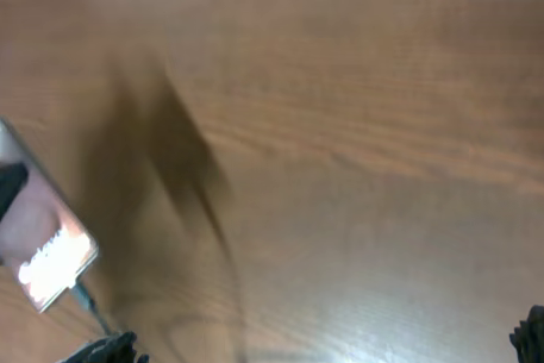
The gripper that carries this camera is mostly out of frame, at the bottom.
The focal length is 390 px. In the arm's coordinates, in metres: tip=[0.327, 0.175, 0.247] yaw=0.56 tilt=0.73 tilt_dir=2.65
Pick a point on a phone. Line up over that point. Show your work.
Phone: at (43, 243)
Where the gripper would land: (438, 306)
Gap right in the picture ≈ -0.288 m
Gap up in the picture ≈ 0.049 m
Picture right, in the arm's axes = (cos(yaw), sin(yaw)) = (cos(0.56), sin(0.56)) = (0.847, 0.531)
Picture up, in the arm's axes = (-sin(yaw), cos(yaw)) = (-0.531, 0.847)
Move = gap right × picture right + gap up × picture up = -0.288 × (0.847, 0.531) + 0.049 × (-0.531, 0.847) = (-0.270, -0.111) m
Target = tip + move = (0.327, 0.175) + (-0.270, -0.111) = (0.057, 0.064) m
Length of the move = √((-0.270)² + (-0.111)²) = 0.292 m
Lined up to begin with (within 0.02 m)? 0.292 ≥ 0.02, so no
